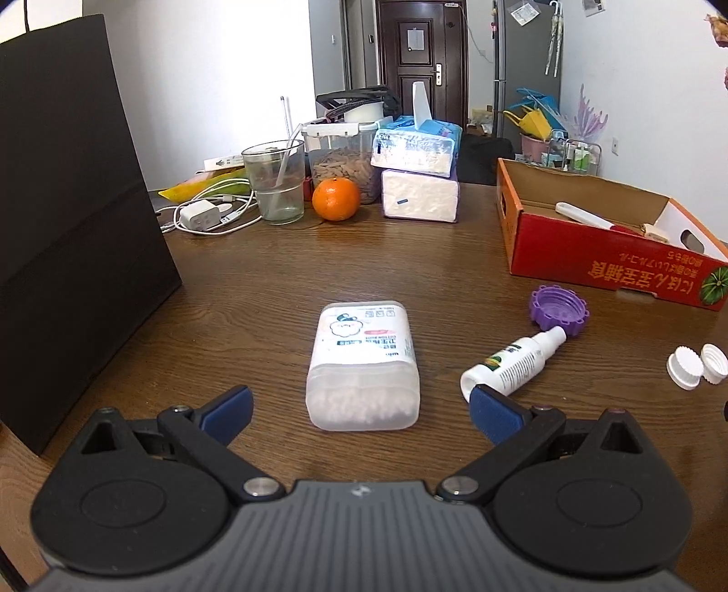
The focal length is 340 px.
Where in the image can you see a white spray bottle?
(514, 362)

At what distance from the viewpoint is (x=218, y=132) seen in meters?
2.541

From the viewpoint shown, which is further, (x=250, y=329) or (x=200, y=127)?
(x=200, y=127)

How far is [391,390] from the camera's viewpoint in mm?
180

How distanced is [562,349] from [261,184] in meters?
0.383

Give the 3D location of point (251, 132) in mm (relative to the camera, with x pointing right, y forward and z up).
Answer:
(-924, 2485, 1430)

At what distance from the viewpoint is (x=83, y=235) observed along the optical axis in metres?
0.209

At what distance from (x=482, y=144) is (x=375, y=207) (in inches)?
50.94

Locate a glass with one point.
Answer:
(275,182)

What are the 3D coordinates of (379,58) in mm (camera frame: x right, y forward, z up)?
(224, 3569, 3173)

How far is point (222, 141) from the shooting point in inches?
101.81

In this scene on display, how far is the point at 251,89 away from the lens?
2.242 meters

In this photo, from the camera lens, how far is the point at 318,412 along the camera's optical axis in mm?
183

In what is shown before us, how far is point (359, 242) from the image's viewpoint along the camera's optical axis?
0.390 metres

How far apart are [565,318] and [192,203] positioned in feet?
1.647

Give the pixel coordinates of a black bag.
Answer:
[68,219]

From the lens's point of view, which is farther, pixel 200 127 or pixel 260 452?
pixel 200 127

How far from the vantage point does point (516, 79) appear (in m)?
2.120

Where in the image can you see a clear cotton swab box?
[363,364]

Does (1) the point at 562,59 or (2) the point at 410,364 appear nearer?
(2) the point at 410,364

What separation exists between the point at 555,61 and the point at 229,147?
2.878 m

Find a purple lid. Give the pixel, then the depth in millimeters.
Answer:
[558,310], 250 millimeters
